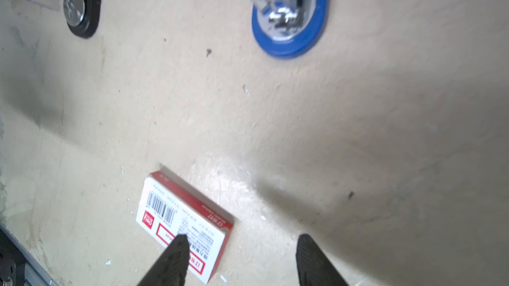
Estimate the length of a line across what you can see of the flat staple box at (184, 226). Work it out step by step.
Actual span ≈ 7.2 cm
Endpoints: (141, 193), (221, 256)
Span in pixels = √((221 − 141)² + (256 − 193)²) = 102 px
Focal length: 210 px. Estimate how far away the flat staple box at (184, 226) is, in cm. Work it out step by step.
Depth = focal length × actual span ÷ span in pixels = 210 × 7.2 ÷ 102 = 14.8 cm
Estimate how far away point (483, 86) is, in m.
0.080
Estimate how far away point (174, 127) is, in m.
0.149
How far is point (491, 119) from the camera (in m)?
0.080
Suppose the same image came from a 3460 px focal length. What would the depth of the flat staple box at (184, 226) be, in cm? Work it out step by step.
Depth = focal length × actual span ÷ span in pixels = 3460 × 7.2 ÷ 102 = 244.2 cm
